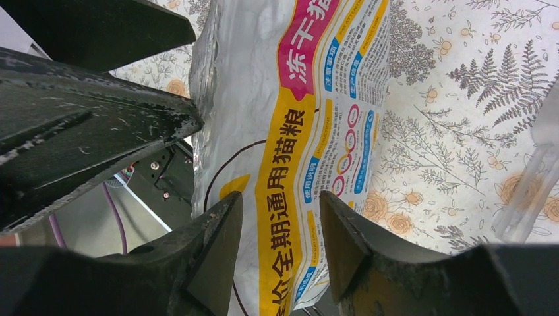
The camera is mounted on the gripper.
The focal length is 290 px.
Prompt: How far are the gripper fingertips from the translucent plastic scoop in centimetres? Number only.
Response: 33.7

